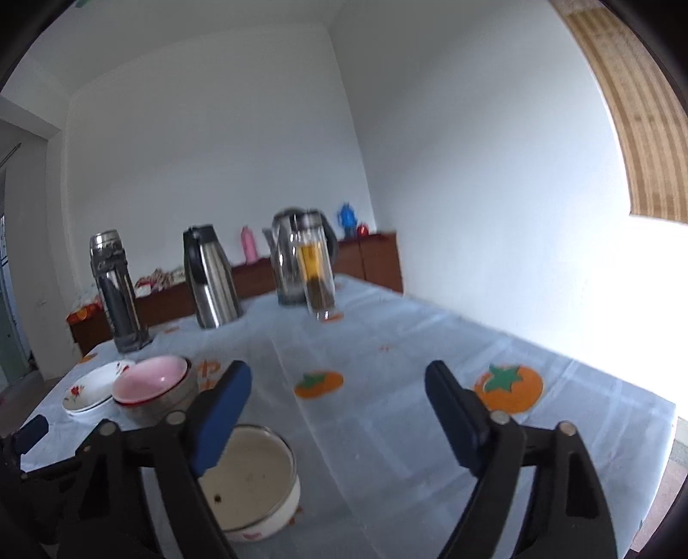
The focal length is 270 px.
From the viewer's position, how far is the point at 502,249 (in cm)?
139.1

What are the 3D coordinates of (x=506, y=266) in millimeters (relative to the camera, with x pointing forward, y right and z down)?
(1387, 1059, -171)

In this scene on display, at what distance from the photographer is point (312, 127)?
8.103ft

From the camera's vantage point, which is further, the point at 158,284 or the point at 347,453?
the point at 158,284

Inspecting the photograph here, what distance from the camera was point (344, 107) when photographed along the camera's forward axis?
2.512 metres

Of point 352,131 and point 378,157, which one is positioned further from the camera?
point 352,131

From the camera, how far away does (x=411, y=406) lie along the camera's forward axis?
24.4 centimetres

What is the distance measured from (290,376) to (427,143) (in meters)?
1.993

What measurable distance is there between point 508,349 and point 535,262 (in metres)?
1.283

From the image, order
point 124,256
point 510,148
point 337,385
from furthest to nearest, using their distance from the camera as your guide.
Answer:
point 510,148 → point 124,256 → point 337,385

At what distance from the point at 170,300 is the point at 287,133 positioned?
6.732ft

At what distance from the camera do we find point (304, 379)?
331 millimetres

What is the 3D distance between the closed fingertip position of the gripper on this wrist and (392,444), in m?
0.128

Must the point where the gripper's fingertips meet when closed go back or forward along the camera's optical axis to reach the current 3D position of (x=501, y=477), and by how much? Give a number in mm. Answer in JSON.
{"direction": "back", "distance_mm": 86}

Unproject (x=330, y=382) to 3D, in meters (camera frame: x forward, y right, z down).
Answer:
(0.316, -0.008, 0.110)

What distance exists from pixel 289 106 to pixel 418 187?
172.0cm

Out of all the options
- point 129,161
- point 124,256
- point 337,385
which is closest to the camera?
point 337,385

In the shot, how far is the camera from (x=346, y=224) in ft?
8.906

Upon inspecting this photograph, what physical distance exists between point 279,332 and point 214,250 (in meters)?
0.282

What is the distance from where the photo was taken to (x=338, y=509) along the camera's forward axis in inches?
5.68

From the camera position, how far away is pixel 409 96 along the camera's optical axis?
1.627 m

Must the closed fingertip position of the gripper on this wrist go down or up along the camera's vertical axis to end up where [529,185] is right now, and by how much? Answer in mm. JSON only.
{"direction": "up", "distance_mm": 621}

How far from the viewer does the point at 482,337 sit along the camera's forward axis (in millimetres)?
333

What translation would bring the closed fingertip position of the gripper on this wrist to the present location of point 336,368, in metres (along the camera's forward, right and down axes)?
(0.217, -0.001, 0.063)

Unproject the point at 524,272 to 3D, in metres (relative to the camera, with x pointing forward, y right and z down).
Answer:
(1.267, 1.110, -0.129)

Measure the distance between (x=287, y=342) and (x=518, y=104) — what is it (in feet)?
5.206
